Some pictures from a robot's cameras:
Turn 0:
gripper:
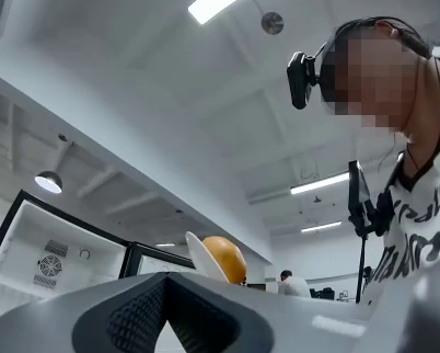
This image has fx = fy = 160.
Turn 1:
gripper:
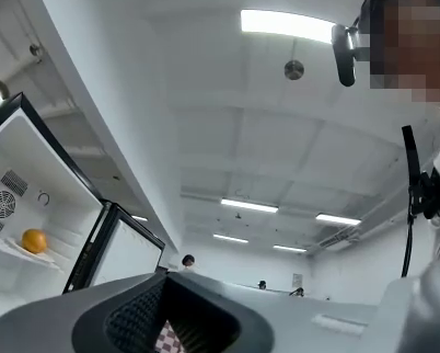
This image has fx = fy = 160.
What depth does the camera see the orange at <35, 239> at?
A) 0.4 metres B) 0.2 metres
B
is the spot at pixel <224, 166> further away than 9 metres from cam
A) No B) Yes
A
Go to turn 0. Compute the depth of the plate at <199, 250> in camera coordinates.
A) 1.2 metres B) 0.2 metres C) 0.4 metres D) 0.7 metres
B
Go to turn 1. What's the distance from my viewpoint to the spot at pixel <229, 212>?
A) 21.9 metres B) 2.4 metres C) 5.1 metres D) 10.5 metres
C
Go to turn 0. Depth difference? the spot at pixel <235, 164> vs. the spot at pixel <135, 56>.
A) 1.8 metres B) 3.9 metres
A
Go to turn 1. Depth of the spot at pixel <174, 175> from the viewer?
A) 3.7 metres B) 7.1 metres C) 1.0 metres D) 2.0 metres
A
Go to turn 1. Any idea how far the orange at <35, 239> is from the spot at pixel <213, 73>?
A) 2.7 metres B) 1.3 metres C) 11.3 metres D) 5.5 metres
A
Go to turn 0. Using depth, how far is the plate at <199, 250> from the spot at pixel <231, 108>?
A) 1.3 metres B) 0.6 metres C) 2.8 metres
C
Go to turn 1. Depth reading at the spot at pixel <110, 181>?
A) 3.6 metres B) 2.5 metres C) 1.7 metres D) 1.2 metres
A
